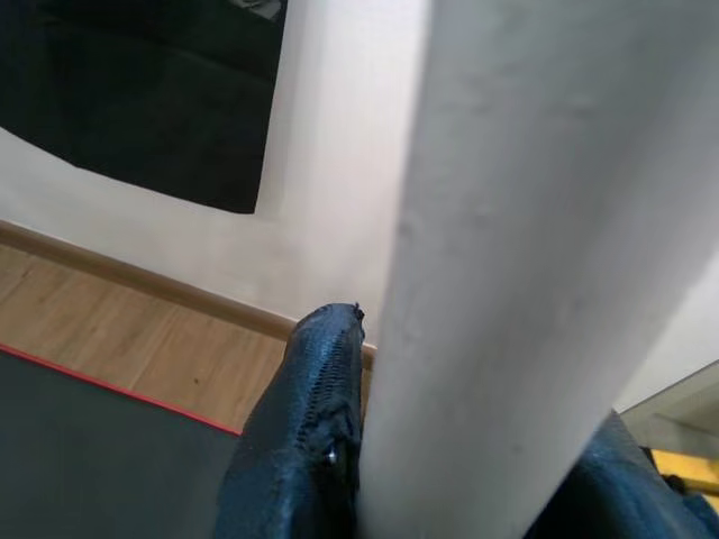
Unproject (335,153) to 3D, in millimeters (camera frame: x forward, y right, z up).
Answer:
(545, -31, 133)

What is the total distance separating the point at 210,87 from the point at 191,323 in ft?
1.64

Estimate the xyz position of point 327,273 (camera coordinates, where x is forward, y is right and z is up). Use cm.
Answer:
(71.7, -5.3, -1.5)

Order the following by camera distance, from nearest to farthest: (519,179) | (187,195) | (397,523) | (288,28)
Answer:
1. (519,179)
2. (397,523)
3. (288,28)
4. (187,195)

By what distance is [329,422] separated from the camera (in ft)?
0.21

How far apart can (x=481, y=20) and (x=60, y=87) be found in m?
0.57

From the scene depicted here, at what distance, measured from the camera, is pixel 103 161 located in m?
0.56

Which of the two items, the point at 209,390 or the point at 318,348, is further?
the point at 209,390

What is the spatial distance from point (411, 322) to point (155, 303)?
2.897ft

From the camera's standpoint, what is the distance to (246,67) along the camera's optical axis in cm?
44.6

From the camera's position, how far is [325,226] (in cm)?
63.6

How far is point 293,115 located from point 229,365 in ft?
1.57

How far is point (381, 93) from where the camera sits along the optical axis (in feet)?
1.58

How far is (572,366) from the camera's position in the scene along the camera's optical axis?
0.05 meters

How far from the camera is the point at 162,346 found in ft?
2.62

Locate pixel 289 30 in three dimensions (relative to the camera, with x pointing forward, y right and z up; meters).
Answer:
(0.452, -0.072, 0.233)

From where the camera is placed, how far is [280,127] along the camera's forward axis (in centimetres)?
53.3

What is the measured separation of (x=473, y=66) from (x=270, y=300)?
75.5 cm

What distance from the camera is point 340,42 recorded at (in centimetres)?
45.2

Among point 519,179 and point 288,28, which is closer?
point 519,179

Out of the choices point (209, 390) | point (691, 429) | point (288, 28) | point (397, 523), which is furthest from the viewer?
point (691, 429)

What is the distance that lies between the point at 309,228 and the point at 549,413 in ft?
1.98

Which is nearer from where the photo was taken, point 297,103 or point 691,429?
point 297,103
